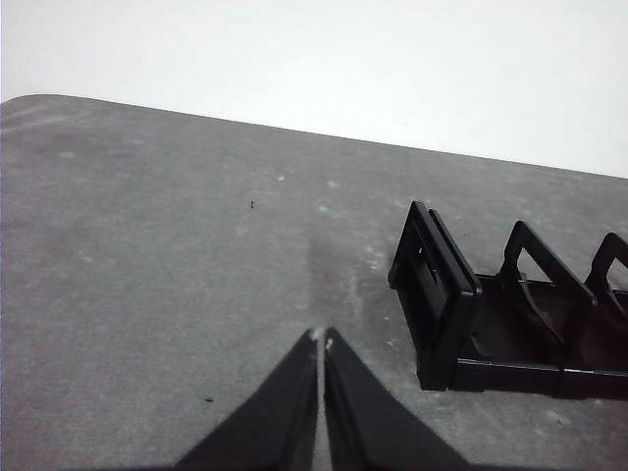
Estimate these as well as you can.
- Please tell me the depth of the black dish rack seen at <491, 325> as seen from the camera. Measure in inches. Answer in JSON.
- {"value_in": 13.7}
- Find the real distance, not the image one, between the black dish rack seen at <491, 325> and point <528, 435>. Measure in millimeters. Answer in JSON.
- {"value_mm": 93}
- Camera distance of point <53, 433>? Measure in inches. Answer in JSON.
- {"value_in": 8.8}
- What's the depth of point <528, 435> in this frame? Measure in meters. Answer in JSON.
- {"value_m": 0.271}
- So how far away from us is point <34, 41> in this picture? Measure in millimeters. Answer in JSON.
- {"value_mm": 644}
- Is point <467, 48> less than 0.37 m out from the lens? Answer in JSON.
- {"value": false}
